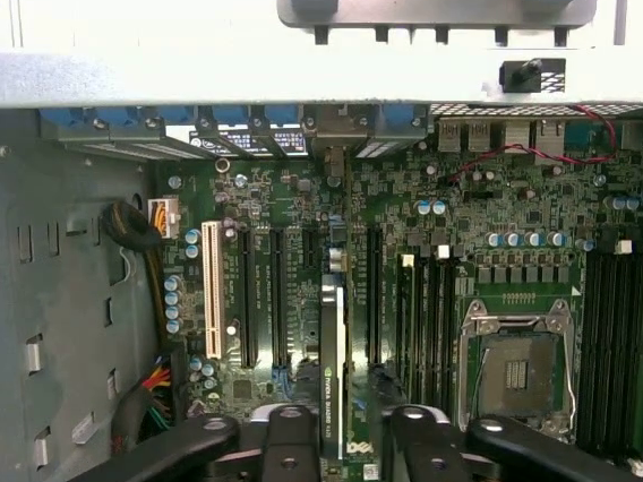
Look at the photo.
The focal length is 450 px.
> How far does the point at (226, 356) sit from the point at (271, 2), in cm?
about 23.3 cm
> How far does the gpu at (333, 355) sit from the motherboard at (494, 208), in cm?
about 14.5 cm
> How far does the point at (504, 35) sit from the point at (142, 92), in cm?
about 25.5 cm
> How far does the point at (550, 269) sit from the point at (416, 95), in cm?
about 20.1 cm
